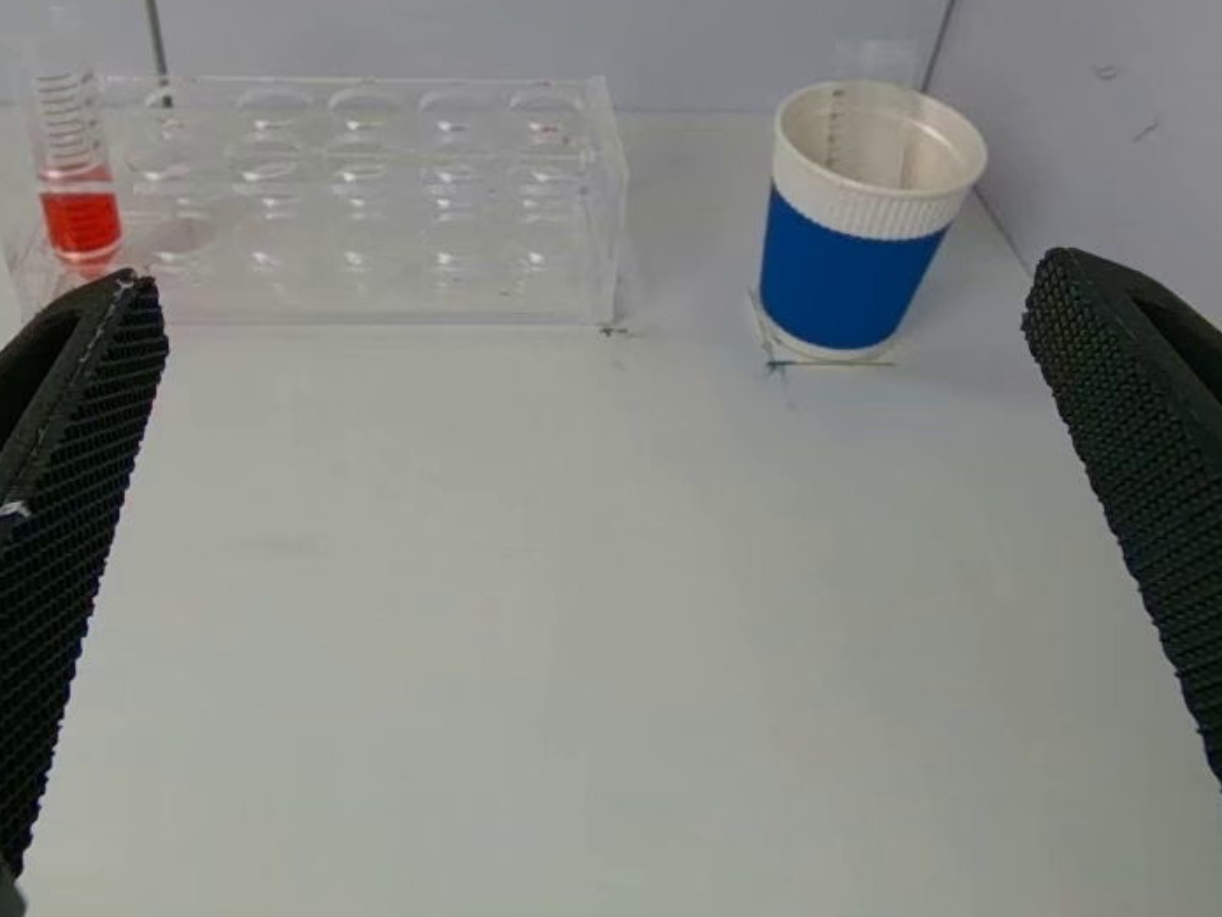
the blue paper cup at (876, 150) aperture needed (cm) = 6.3
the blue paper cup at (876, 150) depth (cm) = 44.6
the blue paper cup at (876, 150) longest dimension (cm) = 10.8
